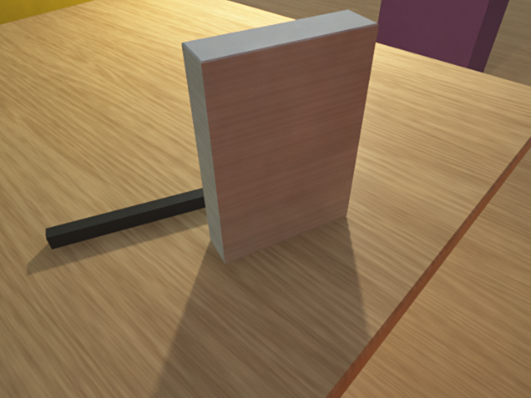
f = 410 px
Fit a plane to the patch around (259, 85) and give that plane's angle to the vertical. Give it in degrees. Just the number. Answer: 0
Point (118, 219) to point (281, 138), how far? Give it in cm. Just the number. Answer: 15.3
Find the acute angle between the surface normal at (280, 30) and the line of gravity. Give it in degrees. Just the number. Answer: 0
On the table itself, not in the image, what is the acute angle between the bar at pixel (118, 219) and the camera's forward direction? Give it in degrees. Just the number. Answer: 68
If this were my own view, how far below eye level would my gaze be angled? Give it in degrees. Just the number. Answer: 42
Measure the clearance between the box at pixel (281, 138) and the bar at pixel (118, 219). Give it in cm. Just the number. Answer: 3.1
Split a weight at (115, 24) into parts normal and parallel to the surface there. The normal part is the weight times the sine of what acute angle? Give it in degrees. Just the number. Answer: 90
